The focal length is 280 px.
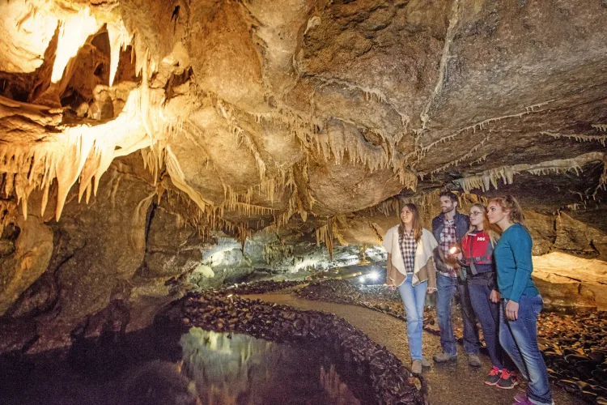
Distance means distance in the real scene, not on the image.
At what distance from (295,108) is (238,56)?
113cm

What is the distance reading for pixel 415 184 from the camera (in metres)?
6.11

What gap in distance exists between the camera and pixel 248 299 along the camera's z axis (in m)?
10.7

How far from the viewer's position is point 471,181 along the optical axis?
6.02m

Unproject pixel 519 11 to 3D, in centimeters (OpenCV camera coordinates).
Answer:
(223, -197, 291)

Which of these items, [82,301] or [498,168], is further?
[82,301]

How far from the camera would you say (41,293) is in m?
6.42

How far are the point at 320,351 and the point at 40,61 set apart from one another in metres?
7.34

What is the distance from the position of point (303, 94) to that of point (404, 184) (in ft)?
10.3

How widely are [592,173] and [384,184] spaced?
360 centimetres

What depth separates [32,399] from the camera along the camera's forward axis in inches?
179

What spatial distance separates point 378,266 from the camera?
15.5 meters

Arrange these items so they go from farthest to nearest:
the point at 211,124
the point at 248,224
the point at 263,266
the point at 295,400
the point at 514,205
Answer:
the point at 263,266, the point at 248,224, the point at 211,124, the point at 295,400, the point at 514,205

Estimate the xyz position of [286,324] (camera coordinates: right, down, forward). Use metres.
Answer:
(-0.45, 3.31, 7.66)

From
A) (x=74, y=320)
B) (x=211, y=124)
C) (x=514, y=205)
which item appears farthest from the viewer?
(x=74, y=320)

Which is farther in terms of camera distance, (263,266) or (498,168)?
(263,266)

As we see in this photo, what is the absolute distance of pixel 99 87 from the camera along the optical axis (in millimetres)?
4691

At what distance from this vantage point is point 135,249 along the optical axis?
7734 millimetres

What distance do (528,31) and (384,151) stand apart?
252 centimetres

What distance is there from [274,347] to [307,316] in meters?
1.40

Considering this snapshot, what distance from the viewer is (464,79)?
3570 mm

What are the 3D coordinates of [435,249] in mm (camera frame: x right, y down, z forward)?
(1888, 668, 4043)

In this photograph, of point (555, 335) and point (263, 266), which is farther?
point (263, 266)
